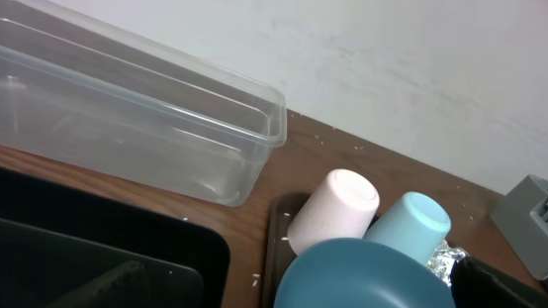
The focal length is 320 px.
<question>Grasp planning: width of the blue cup (m)? Answer in a sentence.</question>
<answer>For the blue cup, the width is 0.059m.</answer>
<question>Length of the straight line joining the brown serving tray at column 286, row 206 and the blue cup at column 411, row 229 (m)? Answer in a sentence.</question>
<answer>The 3D distance between the brown serving tray at column 286, row 206 and the blue cup at column 411, row 229 comes to 0.140m.</answer>
<question>What's the depth of the brown serving tray at column 286, row 206 in this frame (m)? Answer in a sentence.</question>
<answer>The camera sees the brown serving tray at column 286, row 206 at a depth of 0.375m.</answer>
